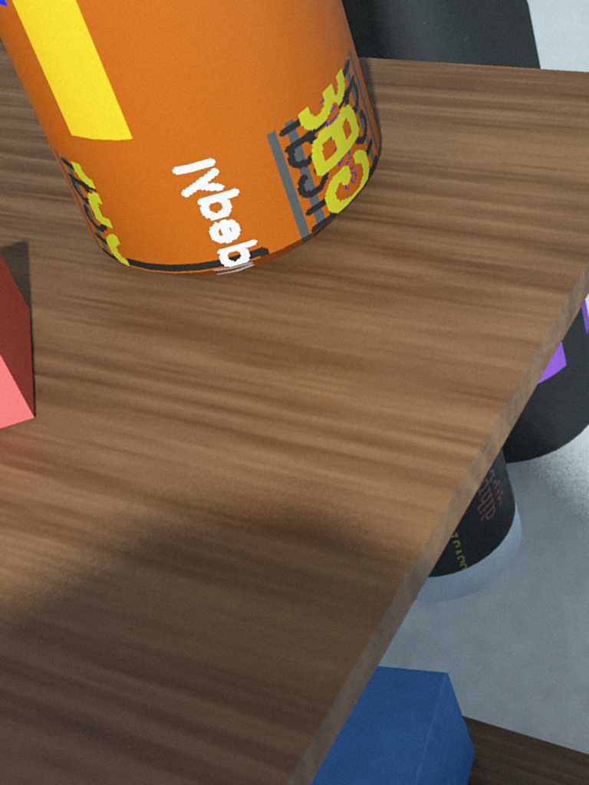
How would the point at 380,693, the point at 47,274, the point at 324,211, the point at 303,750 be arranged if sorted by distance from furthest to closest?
the point at 380,693 → the point at 47,274 → the point at 324,211 → the point at 303,750

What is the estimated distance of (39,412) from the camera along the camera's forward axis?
11.60 inches

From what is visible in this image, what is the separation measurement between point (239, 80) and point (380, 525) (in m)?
0.09

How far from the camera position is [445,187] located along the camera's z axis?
1.020 ft

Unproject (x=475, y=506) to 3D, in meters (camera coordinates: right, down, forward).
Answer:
(0.067, 0.042, 0.578)

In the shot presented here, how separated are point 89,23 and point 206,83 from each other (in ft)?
0.08

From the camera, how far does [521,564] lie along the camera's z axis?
60.8cm

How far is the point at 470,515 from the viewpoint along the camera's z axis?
22.79 inches

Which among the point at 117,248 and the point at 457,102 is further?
the point at 457,102

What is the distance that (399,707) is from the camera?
508 millimetres

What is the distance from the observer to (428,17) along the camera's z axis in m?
0.52

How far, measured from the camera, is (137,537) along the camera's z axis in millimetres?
264

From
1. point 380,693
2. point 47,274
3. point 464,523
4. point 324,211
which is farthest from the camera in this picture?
point 464,523

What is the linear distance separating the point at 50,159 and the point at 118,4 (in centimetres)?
10.1

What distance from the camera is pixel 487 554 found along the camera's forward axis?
59.6 cm

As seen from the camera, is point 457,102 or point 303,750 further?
point 457,102

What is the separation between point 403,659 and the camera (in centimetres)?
59.1

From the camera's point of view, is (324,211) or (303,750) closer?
(303,750)

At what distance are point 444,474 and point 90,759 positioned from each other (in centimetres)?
7.2

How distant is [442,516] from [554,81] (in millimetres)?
120

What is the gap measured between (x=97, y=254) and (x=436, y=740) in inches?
9.57

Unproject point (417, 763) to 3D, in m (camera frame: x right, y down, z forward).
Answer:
(0.039, 0.117, 0.491)

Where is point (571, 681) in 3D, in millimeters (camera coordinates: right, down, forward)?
(100, 105, 563)
